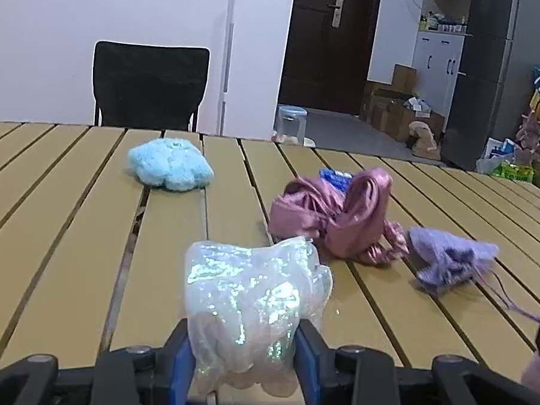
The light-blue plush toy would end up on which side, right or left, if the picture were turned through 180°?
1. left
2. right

2

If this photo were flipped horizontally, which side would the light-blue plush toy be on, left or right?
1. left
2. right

2

